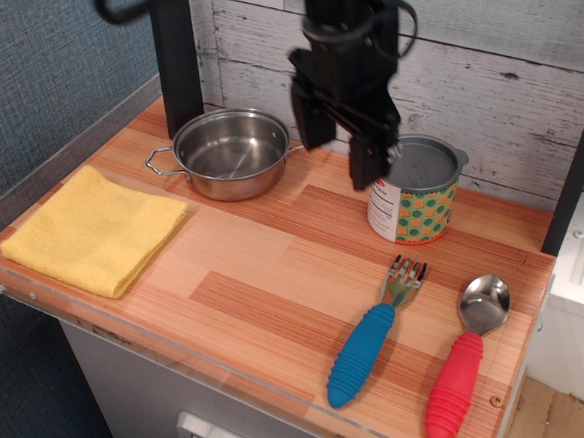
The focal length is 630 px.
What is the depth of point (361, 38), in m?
0.349
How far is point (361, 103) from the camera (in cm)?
37.7
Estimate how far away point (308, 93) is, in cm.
41.7
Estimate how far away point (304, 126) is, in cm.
43.2
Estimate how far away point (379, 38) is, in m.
0.365
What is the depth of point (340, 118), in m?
0.403
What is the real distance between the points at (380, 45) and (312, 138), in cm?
9.4
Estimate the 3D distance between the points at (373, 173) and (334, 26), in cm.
10.4
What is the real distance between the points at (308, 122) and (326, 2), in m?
0.106
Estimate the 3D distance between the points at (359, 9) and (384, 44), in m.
0.033
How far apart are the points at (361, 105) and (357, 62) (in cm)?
2.5
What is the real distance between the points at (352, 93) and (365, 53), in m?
0.025
